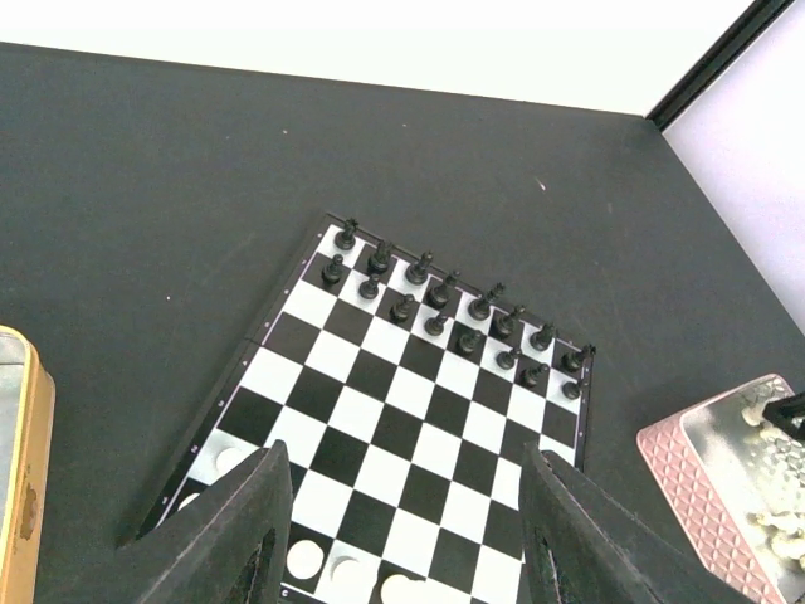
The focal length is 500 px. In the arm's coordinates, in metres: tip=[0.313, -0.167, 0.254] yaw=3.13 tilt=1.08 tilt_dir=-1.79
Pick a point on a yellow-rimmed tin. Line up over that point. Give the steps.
Yellow-rimmed tin: pixel (23, 466)
Spot straight below the gripper: (258, 582)
Gap right in the image ≈ -0.122 m
Gap up in the image ≈ 0.040 m
Image right, in the arm's axes = (cos(yaw), sin(yaw)) = (cos(3.13), sin(3.13)) = (-1.000, 0.012)
Image up, in the arm's axes = (-sin(yaw), cos(yaw)) = (-0.012, -1.000)
Move = gap right × image right + gap up × image up = -0.122 × (-1.000, 0.012) + 0.040 × (-0.012, -1.000) = (0.122, -0.041) m
Goal = tip + move = (0.313, -0.167) + (0.122, -0.041) = (0.435, -0.208) m
Length of the move = √(0.122² + (-0.041)²) = 0.129 m
Lined up before moving (within 0.02 m)? 0.129 ≥ 0.02, so no
